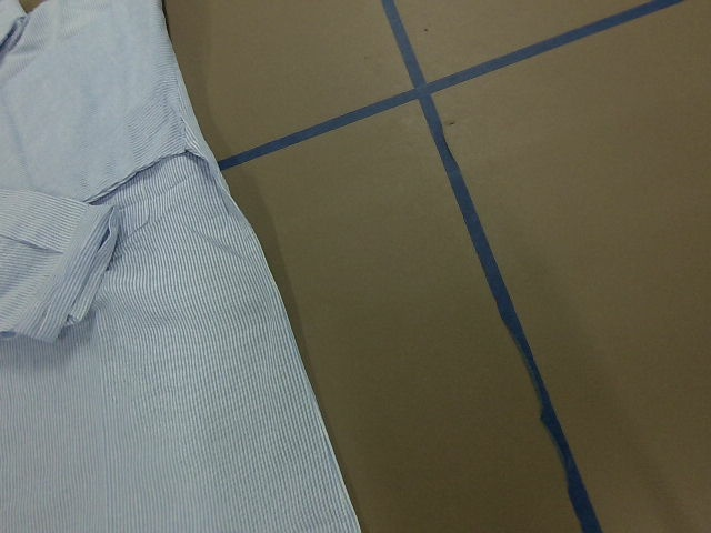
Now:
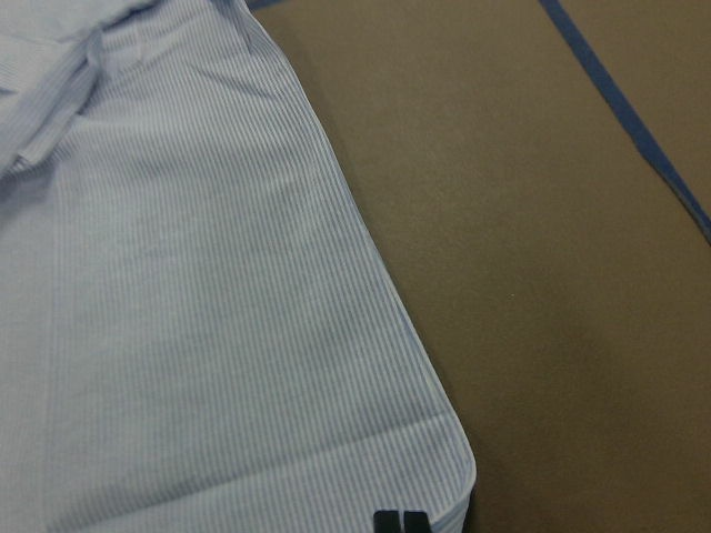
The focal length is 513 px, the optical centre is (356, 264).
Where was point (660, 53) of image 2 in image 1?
[529, 225]
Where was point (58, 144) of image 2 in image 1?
[95, 297]
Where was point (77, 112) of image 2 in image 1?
[105, 268]
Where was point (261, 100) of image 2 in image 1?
[236, 259]
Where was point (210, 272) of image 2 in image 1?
[204, 406]
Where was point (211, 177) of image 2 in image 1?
[202, 327]
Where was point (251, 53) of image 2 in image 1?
[228, 215]
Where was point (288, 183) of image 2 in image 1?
[255, 334]
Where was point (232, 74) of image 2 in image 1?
[215, 235]
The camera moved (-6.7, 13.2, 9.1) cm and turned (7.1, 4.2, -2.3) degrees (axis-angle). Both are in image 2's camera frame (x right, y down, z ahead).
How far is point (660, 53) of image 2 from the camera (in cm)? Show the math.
Same point in image 1: (529, 225)
Lens distortion: small
Corrected for the turn = (529, 225) rotated by (-7.1, -4.2, 2.3) degrees = (488, 295)
Disparity in y = 295 - 53 = 242 px
Pixels from centre = 295 - 264 = 31 px
Depth = (focal length * move down - pixels from centre * move ahead) / disparity = (513 * 13.2 - 31 * 9.1) / 242 = (6771.6 - 282.1) / 242 = 6489.5 / 242 = 26.8 cm
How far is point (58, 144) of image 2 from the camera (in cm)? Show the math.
Same point in image 1: (95, 297)
Lens distortion: small
Corrected for the turn = (95, 297) rotated by (-7.1, -4.2, 2.3) degrees = (39, 352)
Disparity in y = 352 - 144 = 208 px
Pixels from centre = 352 - 264 = 88 px
Depth = (focal length * move down - pixels from centre * move ahead) / disparity = (513 * 13.2 - 88 * 9.1) / 208 = (6771.6 - 800.8) / 208 = 5970.8 / 208 = 28.7 cm
